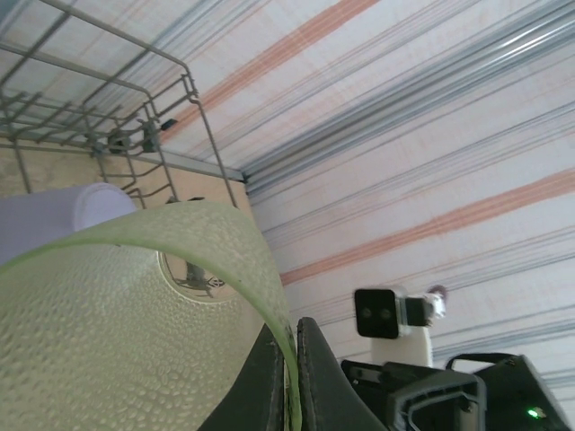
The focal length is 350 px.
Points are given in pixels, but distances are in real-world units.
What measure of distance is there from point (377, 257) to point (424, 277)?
96mm

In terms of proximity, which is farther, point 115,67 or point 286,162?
point 286,162

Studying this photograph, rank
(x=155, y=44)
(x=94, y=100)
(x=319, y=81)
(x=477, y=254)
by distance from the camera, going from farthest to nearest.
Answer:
(x=477, y=254) > (x=319, y=81) > (x=94, y=100) > (x=155, y=44)

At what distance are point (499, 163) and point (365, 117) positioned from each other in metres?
0.262

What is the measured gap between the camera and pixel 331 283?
756mm

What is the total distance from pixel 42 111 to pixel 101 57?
97 millimetres

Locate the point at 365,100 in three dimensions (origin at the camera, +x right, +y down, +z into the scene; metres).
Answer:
(0.158, -0.220, 0.679)

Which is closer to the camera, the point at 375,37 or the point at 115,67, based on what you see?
the point at 115,67

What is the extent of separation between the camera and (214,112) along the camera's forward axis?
1.858 feet

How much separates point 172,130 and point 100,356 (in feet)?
1.653

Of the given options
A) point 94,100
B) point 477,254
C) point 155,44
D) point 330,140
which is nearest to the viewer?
point 155,44

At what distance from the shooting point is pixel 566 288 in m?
0.572

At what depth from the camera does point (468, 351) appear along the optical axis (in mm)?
633

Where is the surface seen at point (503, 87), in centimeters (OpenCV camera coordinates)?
(39.4, -22.6, 62.2)

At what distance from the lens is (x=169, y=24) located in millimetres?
374

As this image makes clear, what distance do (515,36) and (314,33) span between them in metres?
0.380

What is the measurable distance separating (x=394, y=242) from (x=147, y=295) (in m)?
0.618

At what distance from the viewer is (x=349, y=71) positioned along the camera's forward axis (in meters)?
0.569

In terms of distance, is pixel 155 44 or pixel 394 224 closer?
pixel 155 44

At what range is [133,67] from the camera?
41.2 cm

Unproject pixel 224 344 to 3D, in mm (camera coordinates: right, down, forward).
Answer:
(-25, 54, 144)

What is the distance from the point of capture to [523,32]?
58.3cm

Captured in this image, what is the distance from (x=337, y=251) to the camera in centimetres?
75.2
